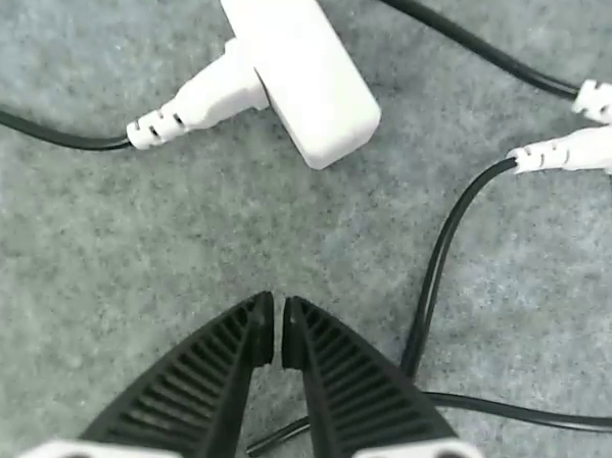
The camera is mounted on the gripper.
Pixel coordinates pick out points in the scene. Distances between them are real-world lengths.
What's the as-the-crow-flies distance from pixel 84,263 to pixel 309,339? Use a full sentence.
The distance of pixel 84,263 from pixel 309,339 is about 6.9 cm.
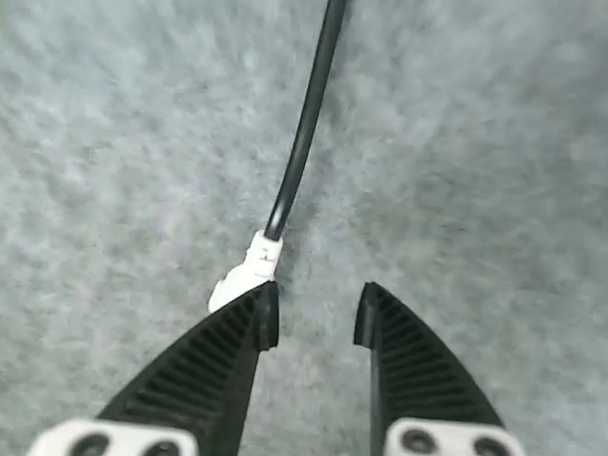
What's the as-the-crow-flies distance from pixel 322,148 to pixel 258,385? Use a full sentence.
The distance of pixel 322,148 from pixel 258,385 is about 10.4 cm.
